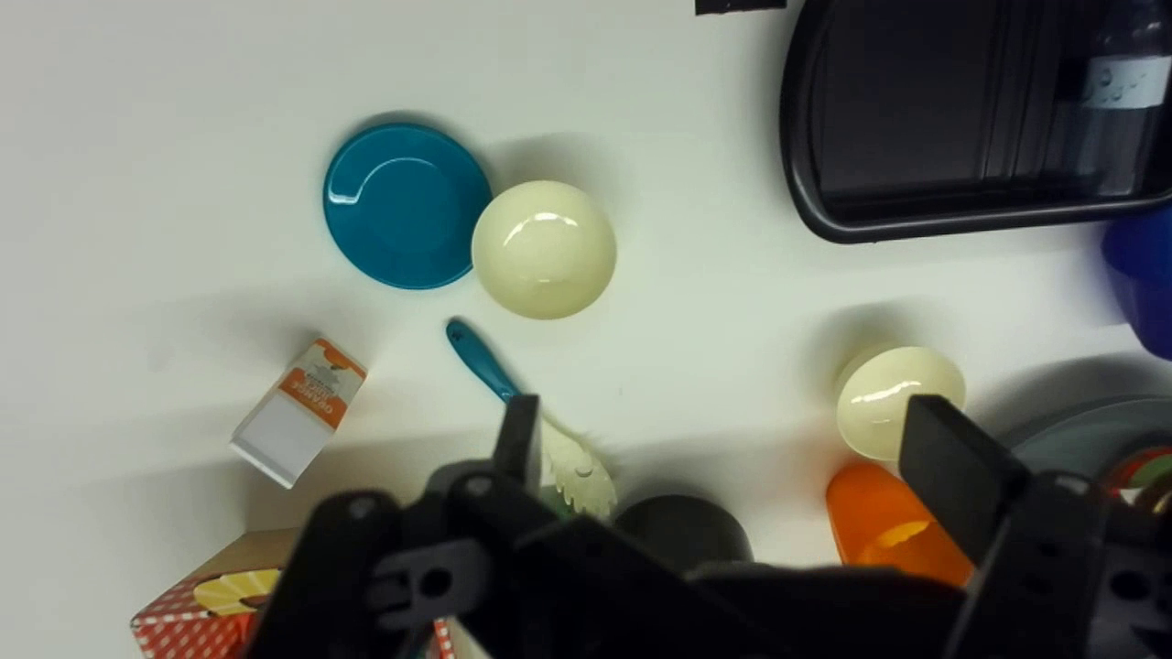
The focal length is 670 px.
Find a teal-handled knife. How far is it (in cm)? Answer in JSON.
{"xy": [481, 360], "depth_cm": 43.1}
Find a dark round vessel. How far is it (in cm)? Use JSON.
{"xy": [682, 530], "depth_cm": 44.1}
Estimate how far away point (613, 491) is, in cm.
46.7
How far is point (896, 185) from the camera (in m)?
0.407
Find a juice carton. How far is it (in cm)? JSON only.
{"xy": [301, 413], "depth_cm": 36.6}
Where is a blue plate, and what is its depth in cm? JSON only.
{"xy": [407, 206], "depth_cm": 39.7}
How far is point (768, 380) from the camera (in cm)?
45.6
